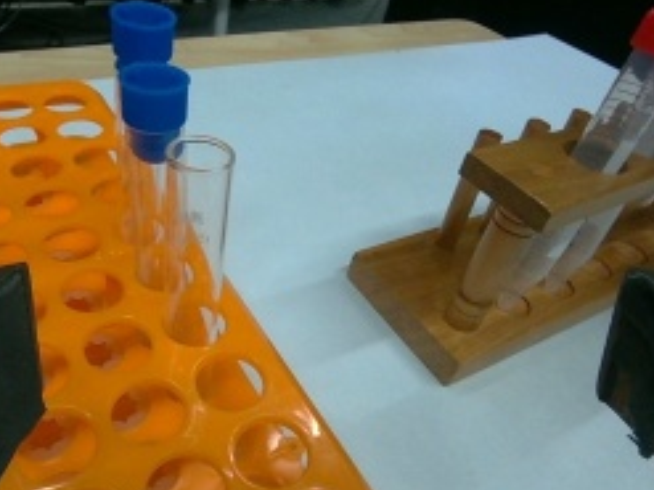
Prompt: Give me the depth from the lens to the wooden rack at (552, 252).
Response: 22.7 centimeters.

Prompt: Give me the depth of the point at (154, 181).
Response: 14.2 centimeters.

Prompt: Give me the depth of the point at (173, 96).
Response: 12.6 centimeters.

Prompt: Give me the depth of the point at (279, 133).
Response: 35.0 centimeters.

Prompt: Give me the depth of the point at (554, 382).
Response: 24.3 centimeters.

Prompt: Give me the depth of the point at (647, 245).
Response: 30.9 centimeters.

